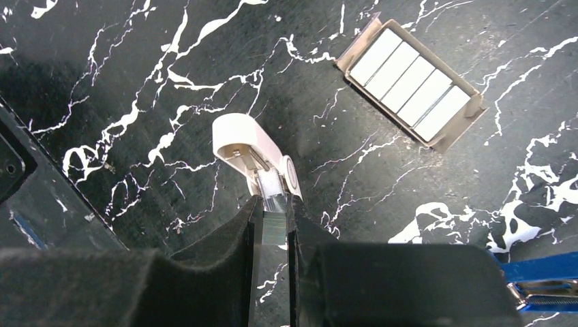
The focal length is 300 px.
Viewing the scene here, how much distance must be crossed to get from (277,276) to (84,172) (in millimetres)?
177

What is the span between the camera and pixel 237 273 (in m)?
0.071

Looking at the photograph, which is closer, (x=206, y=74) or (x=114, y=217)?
(x=206, y=74)

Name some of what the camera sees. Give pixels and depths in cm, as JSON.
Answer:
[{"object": "staples", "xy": [412, 81], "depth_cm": 17.8}, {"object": "small white-and-silver oblong gadget", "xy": [249, 139], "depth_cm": 13.8}, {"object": "narrow grey staple strip", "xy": [275, 228], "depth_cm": 14.9}]

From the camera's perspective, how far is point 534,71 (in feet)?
0.563

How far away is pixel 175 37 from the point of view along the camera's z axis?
20.6 centimetres

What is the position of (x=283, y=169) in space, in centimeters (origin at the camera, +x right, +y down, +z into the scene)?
(-0.4, 0.2, 17.6)

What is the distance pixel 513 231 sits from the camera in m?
0.187

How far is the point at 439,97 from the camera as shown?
177 mm

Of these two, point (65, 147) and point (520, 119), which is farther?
point (65, 147)

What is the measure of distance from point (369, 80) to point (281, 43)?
0.062m

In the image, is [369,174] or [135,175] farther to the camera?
[135,175]

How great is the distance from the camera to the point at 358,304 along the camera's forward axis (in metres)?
0.030

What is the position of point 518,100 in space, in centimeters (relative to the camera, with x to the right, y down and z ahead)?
(13.7, -4.0, 17.5)

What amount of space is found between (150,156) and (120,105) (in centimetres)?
4.4

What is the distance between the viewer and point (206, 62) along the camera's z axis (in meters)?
0.205

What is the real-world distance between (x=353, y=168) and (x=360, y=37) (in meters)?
0.082

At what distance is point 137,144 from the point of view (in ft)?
0.737
